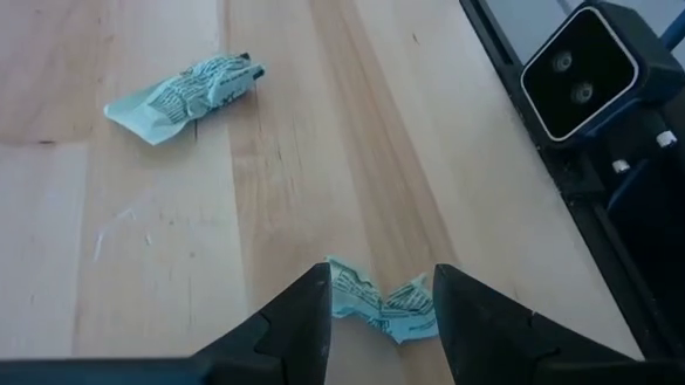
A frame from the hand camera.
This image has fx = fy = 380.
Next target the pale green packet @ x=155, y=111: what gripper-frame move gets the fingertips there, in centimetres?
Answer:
left: 7.8; up: 4.4; forward: 3.9
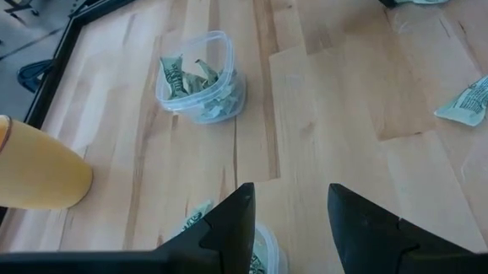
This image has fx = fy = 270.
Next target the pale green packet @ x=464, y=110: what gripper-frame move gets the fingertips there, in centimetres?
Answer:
right: 13.8; up: 1.2; forward: 10.6
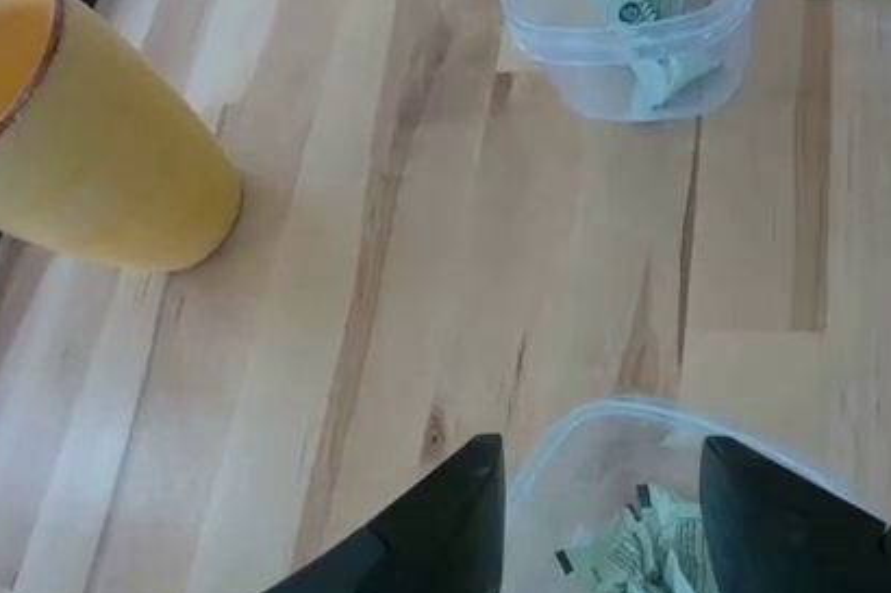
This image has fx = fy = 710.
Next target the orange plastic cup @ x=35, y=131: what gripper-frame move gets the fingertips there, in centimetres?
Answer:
left: 17.1; up: 4.3; forward: 13.4
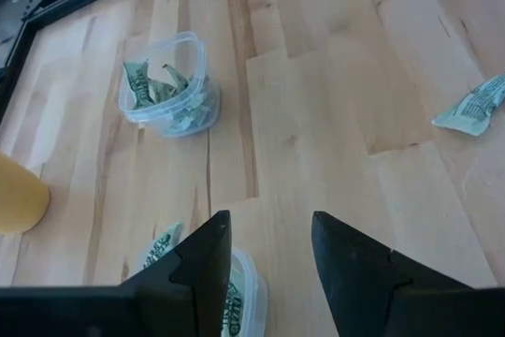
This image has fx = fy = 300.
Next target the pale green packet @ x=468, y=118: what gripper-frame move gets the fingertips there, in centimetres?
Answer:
right: 13.8; up: 2.0; forward: 10.4
